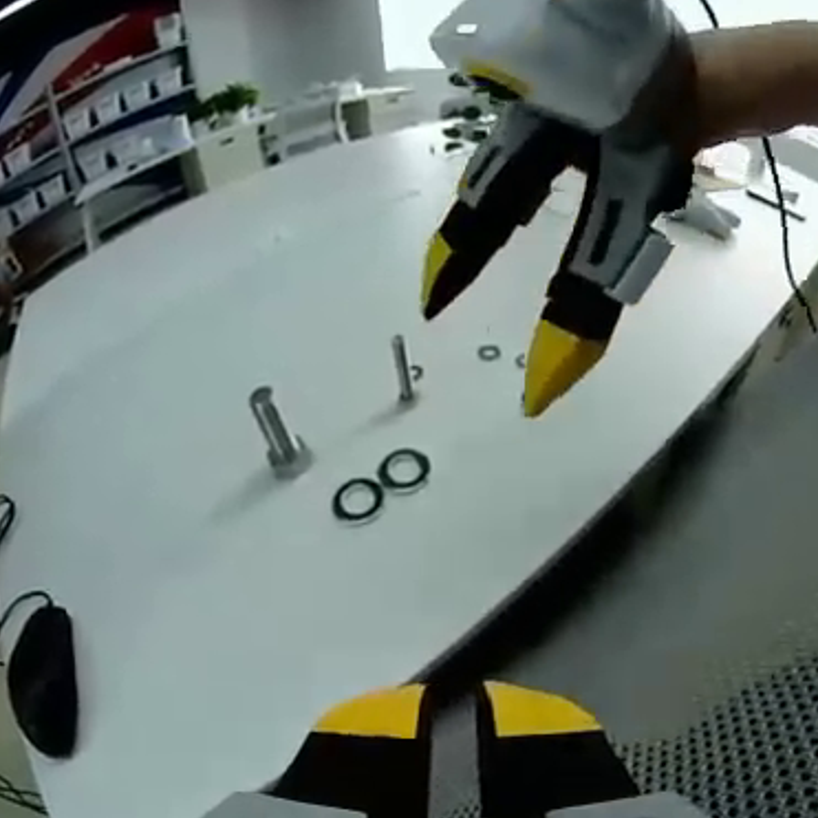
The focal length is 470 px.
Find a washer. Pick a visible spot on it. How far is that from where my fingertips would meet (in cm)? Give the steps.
Where the fingertips would meet: pixel (437, 660), depth: about 12.4 cm
Washer: pixel (415, 457), depth: about 32.5 cm
Ahead = object depth - fingertip depth = 32.5 - 12.4 = 20.1 cm
Right of the fingertips: about -1.9 cm
Down from the fingertips: about -6.6 cm
Straight-line distance = sqrt(ahead^2 + right^2 + down^2) = sqrt(20.1^2 + (-1.9)^2 + (-6.6)^2) = 21.2 cm
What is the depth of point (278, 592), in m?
0.27
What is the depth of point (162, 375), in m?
0.41
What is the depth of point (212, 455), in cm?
34.0
